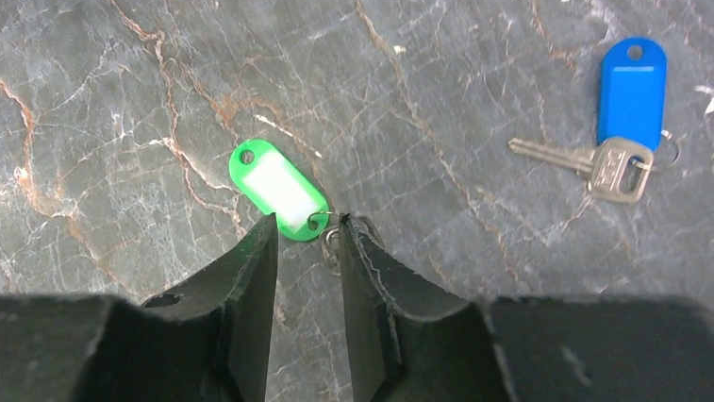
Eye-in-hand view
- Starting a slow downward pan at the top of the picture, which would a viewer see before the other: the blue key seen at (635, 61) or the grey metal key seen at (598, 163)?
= the blue key
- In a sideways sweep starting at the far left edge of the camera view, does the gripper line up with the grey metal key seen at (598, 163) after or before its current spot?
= after
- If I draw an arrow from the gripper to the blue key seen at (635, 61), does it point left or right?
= right
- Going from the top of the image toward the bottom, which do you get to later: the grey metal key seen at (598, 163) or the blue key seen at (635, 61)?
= the grey metal key
